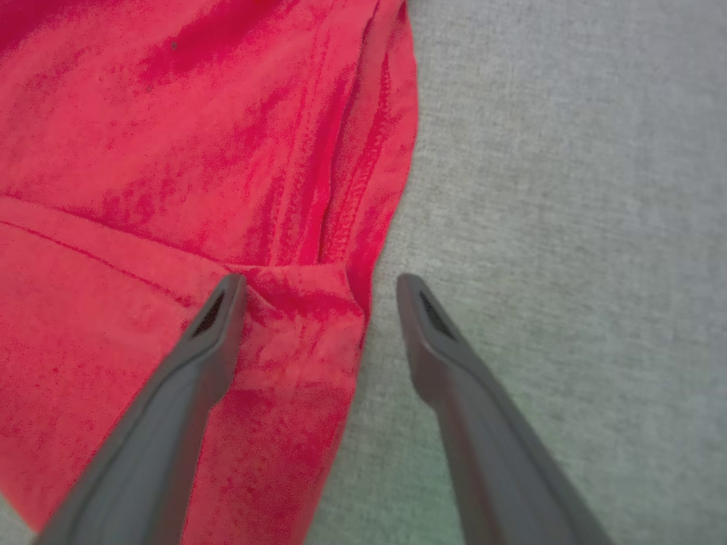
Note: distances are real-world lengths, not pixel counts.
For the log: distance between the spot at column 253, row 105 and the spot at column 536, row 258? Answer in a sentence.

distance from the spot at column 253, row 105 to the spot at column 536, row 258 is roughly 10.0 centimetres

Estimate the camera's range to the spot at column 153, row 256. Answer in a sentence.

The scene depth at the spot at column 153, row 256 is 10.9 centimetres.

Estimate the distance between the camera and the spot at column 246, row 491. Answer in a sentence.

The camera is separated from the spot at column 246, row 491 by 9.8 centimetres.

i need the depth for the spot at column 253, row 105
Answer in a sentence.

The camera is separated from the spot at column 253, row 105 by 12.3 centimetres.

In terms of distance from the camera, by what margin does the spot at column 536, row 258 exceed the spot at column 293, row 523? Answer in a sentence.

The range offset of the spot at column 536, row 258 beyond the spot at column 293, row 523 is 2.6 centimetres.

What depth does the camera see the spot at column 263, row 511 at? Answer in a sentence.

The spot at column 263, row 511 appears at a camera distance of 9.7 centimetres.

